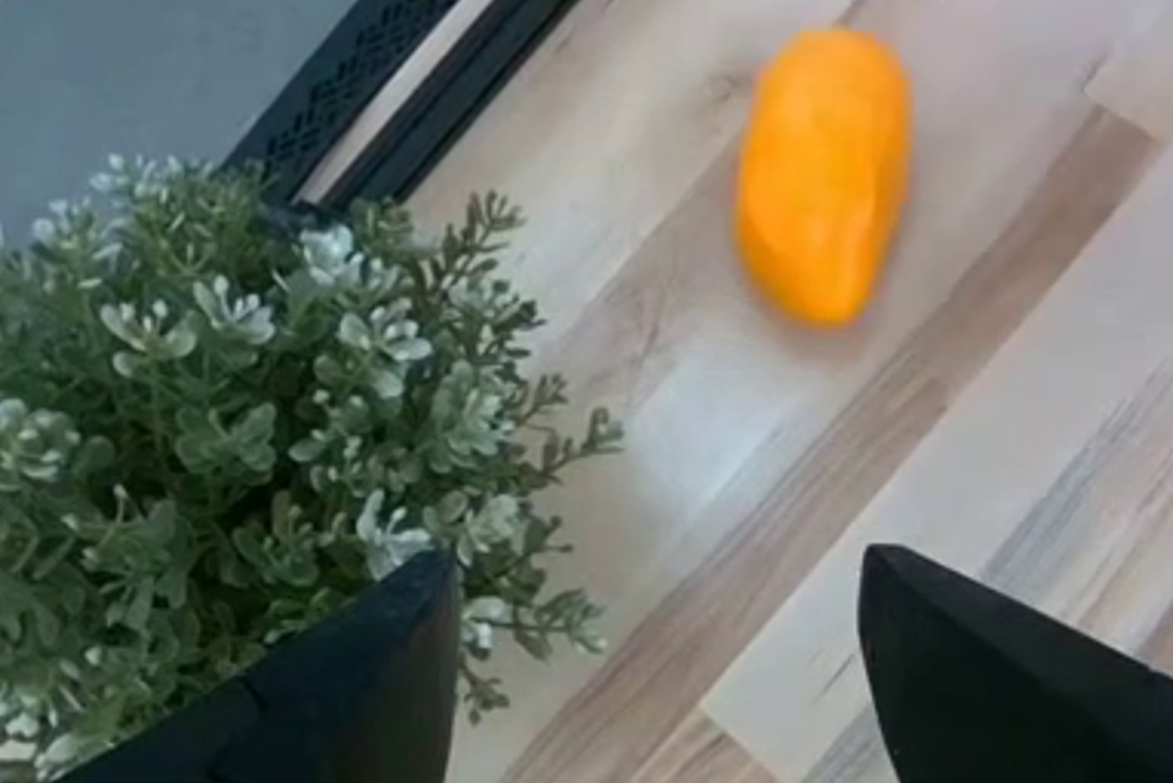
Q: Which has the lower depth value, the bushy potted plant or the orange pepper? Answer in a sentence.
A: For the bushy potted plant versus the orange pepper, closer to the camera is the bushy potted plant.
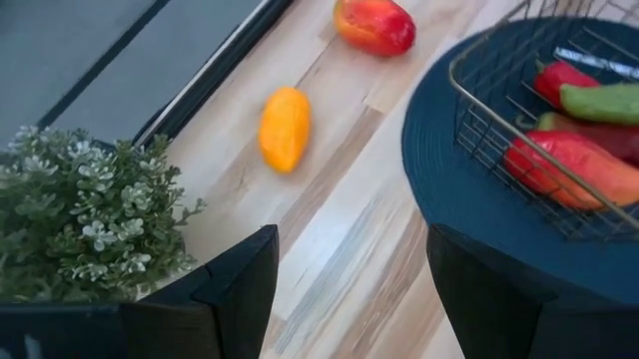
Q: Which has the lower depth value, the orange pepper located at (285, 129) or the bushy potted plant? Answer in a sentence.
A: For the orange pepper located at (285, 129) versus the bushy potted plant, closer to the camera is the bushy potted plant.
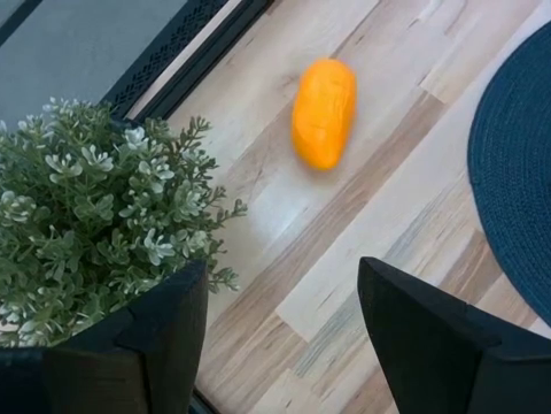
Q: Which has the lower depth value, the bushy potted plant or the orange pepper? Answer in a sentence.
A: For the bushy potted plant versus the orange pepper, closer to the camera is the bushy potted plant.
